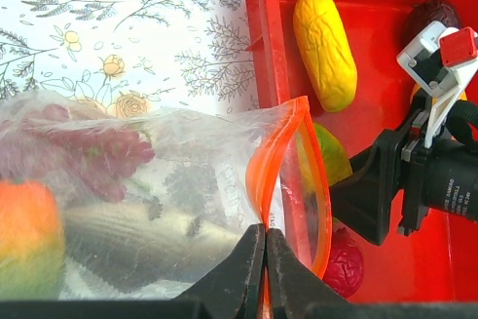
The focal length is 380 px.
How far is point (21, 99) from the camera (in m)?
0.30
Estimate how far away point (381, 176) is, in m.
0.28
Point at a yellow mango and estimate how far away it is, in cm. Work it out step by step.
Pixel: (318, 25)
Edges: (301, 57), (348, 42)
Apparent size = sqrt((348 - 301)^2 + (57 - 42)^2) = 49 px
Real size ≈ 4.8 cm
Distance = focal length * real size / apparent size = 380 * 4.8 / 49 = 37.2 cm
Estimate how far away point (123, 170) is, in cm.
29.6
